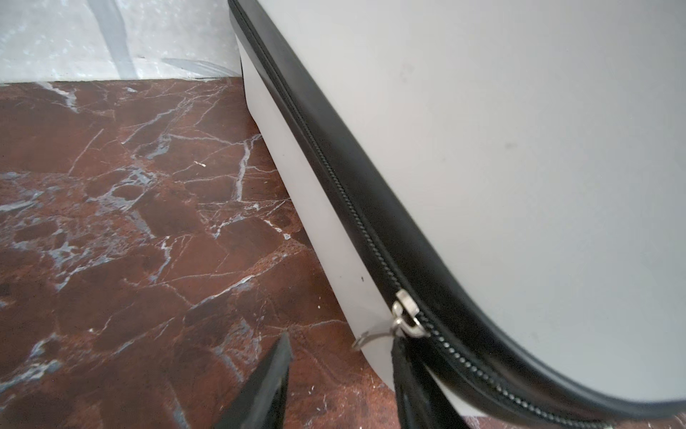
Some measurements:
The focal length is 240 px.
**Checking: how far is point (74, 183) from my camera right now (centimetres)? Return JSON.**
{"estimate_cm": 19.3}

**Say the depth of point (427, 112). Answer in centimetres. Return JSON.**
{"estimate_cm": 6.1}

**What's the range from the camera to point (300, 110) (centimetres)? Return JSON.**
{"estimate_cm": 10.6}

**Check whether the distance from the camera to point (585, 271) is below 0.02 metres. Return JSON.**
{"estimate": false}

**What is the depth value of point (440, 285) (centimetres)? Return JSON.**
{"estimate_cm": 6.5}

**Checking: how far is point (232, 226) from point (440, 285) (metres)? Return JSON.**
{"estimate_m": 0.181}

